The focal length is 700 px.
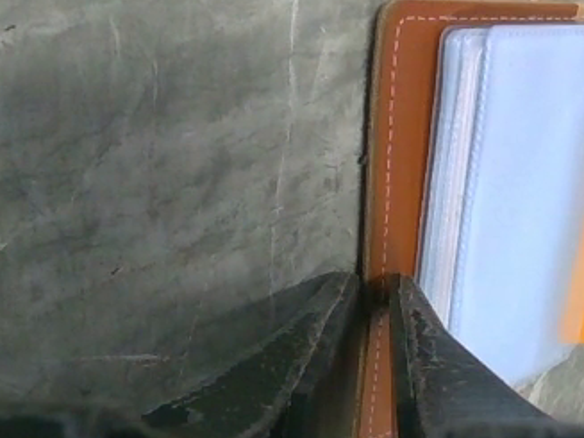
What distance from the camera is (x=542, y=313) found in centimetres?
17.6

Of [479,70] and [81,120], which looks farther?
[479,70]

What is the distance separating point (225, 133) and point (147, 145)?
1.4cm

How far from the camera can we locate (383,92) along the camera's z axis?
13.5 centimetres

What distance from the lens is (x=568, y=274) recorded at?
176mm

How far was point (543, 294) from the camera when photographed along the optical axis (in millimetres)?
174

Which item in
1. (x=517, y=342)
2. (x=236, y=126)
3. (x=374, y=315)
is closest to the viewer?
(x=236, y=126)

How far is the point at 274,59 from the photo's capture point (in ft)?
0.412

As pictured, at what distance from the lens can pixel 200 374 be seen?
139mm

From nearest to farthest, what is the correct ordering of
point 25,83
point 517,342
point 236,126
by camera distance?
point 25,83 < point 236,126 < point 517,342

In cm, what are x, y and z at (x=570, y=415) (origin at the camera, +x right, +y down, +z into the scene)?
(9.5, 6.8, 23.0)

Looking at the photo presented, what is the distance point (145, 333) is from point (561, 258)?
104 mm

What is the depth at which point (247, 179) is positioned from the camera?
0.131 metres

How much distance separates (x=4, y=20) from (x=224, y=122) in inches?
1.47

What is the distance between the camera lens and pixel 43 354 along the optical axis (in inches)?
4.76

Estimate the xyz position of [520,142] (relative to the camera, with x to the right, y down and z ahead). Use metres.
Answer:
(0.051, -0.017, 0.150)

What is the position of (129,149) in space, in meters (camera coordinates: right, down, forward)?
(-0.026, -0.011, 0.117)

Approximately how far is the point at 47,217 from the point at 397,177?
66mm

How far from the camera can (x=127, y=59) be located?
11.2 centimetres

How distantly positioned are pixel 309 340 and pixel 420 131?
53mm

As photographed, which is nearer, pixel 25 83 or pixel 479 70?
pixel 25 83

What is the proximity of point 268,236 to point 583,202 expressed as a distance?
0.278 feet

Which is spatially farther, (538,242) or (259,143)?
(538,242)
